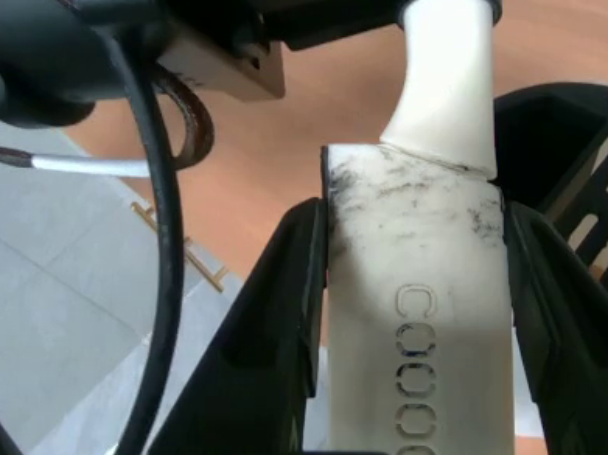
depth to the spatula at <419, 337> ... 0.107 metres
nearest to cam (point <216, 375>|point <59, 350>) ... Point <216, 375>
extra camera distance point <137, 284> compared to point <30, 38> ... 1.288 metres
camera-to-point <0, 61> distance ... 0.152 metres
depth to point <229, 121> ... 0.686 metres
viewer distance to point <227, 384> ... 0.079 metres
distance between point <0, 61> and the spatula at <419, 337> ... 0.135 metres
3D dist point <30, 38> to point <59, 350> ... 1.409 metres
